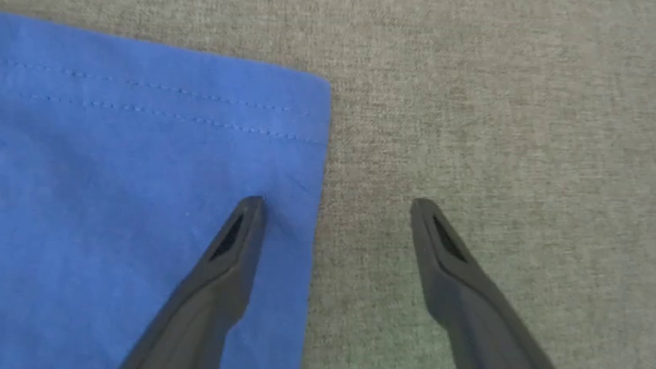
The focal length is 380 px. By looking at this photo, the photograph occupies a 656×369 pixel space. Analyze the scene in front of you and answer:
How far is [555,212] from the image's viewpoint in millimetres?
122

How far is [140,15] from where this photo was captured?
112mm

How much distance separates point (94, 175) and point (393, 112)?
0.085 metres

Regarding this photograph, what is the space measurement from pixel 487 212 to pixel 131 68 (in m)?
0.111

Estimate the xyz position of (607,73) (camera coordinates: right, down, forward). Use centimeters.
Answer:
(10.4, -4.1, 13.5)

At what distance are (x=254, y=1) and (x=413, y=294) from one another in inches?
4.00

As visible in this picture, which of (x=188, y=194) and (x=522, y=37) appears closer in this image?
(x=188, y=194)

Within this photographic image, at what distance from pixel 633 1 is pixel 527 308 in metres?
0.135

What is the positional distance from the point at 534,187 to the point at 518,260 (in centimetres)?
2.4

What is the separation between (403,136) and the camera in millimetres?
116

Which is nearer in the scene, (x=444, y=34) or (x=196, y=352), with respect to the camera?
(x=196, y=352)

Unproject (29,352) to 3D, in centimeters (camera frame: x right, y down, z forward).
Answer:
(-6.9, 3.9, 9.0)

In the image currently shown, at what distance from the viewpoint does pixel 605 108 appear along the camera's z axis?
132mm

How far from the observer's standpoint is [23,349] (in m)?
0.090

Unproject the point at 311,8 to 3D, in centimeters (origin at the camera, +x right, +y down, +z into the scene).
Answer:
(-0.5, -5.8, 12.1)

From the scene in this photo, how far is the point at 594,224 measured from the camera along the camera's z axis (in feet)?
0.410

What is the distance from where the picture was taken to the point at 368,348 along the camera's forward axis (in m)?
0.106

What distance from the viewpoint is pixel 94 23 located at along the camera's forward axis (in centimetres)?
11.0

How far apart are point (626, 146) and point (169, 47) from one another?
15.7 centimetres

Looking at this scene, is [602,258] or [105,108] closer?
[105,108]

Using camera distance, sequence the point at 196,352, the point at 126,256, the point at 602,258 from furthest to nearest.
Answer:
the point at 602,258
the point at 126,256
the point at 196,352

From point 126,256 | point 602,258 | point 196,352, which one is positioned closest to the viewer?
point 196,352

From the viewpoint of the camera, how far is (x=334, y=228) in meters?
0.109
